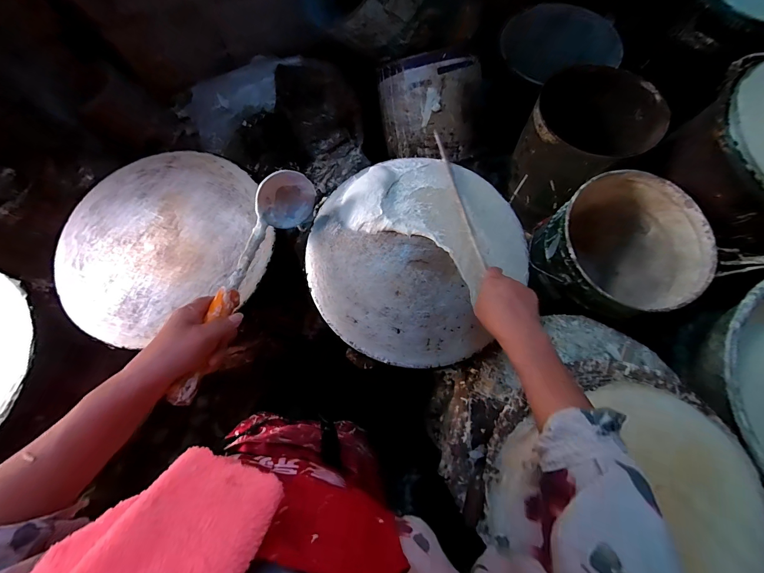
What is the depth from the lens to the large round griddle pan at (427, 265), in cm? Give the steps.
Edges: (304, 262), (528, 262)
Actual size parallel to the image plane ≈ 37.7 cm
Apparent size = 528 − 304 = 224 px
Focal length ≈ 330 px
Depth = focal length × actual size ÷ apparent size = 330 × 37.7 ÷ 224 = 55.5 cm
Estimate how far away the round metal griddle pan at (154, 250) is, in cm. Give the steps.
Edges: (63, 310), (245, 171)
Actual size parallel to the image plane ≈ 39.7 cm
Apparent size = √((245 − 63)² + (310 − 171)²) = 229 px
Depth = focal length × actual size ÷ apparent size = 330 × 39.7 ÷ 229 = 57.2 cm
